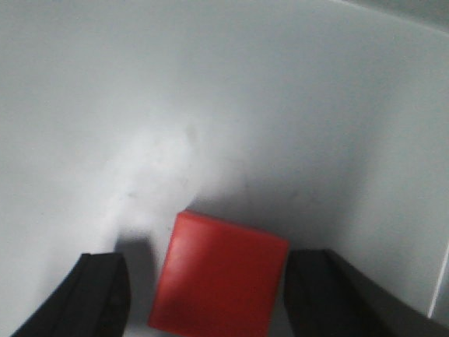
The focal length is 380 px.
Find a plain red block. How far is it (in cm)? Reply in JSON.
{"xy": [219, 276], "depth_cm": 11.5}
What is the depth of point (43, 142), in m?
0.160
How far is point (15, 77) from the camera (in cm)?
16.3
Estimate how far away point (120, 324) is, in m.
0.106
